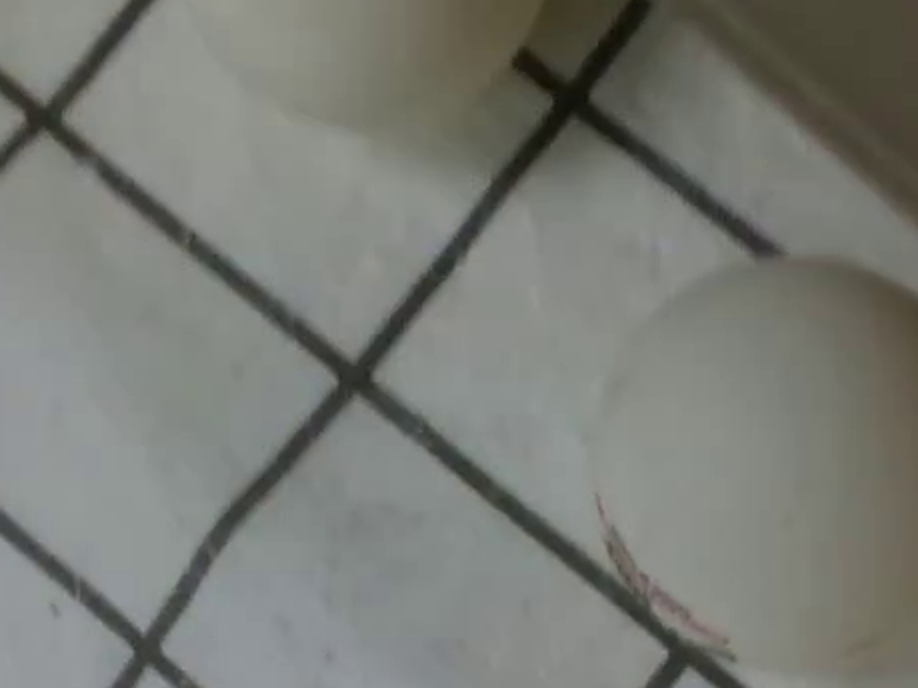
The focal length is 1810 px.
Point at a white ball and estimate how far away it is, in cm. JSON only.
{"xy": [793, 439], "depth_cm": 17.0}
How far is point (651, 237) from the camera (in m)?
0.20
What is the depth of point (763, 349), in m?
0.17
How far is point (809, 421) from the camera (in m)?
0.17
